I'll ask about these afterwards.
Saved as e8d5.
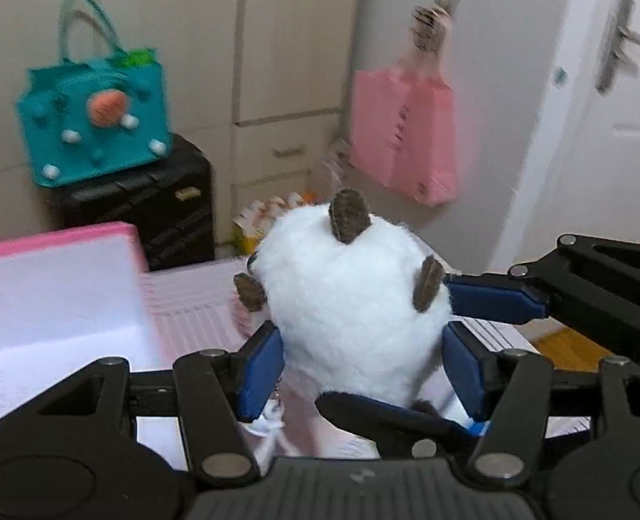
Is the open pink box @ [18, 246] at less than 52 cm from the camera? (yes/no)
Yes
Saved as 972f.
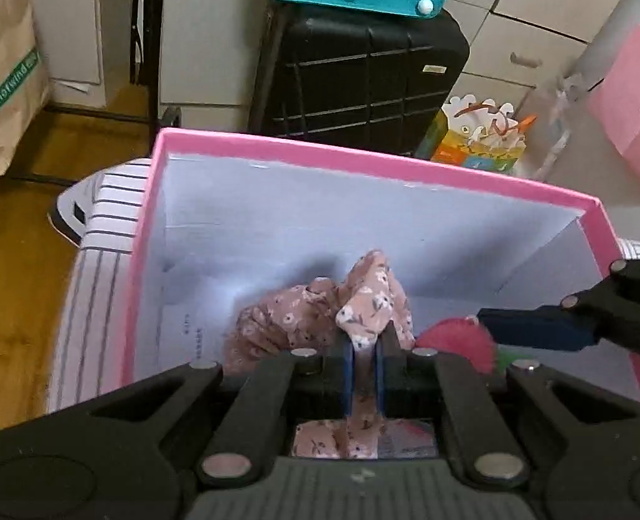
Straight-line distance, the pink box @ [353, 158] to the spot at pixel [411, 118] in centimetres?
74.8
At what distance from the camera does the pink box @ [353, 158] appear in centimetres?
17.3
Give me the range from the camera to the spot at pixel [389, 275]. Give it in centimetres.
16.0
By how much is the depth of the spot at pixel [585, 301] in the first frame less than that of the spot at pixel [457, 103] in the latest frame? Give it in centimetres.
99.5
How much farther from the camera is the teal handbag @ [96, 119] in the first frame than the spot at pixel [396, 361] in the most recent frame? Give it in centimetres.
65.2
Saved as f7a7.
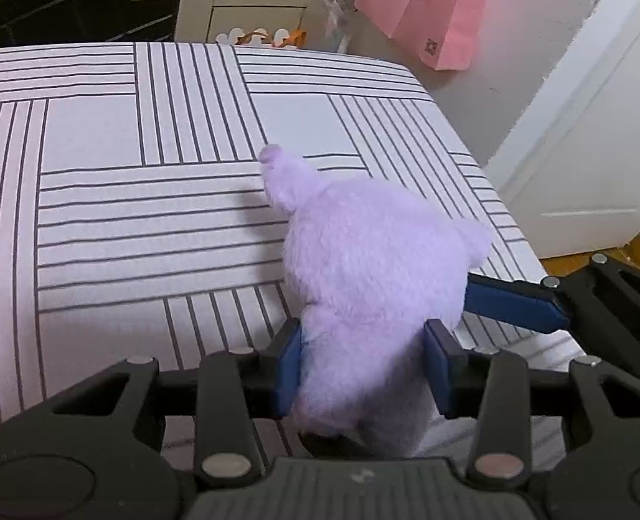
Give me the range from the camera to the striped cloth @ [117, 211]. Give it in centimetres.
20.4
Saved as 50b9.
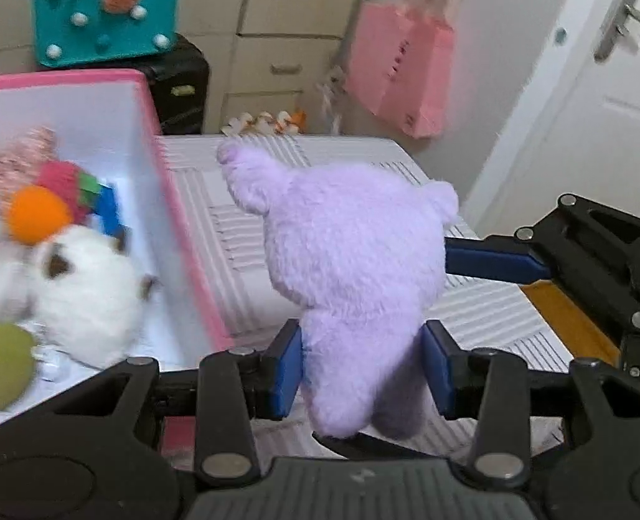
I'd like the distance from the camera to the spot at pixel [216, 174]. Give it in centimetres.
45.5
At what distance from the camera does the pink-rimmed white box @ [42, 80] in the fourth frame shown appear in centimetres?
30.5
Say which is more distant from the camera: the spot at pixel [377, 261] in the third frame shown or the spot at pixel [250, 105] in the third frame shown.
spot at pixel [250, 105] in the third frame shown
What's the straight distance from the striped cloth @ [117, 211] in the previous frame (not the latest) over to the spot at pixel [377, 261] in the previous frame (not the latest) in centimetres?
12.6
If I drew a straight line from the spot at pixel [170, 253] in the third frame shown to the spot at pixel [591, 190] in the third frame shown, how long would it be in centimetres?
110.0
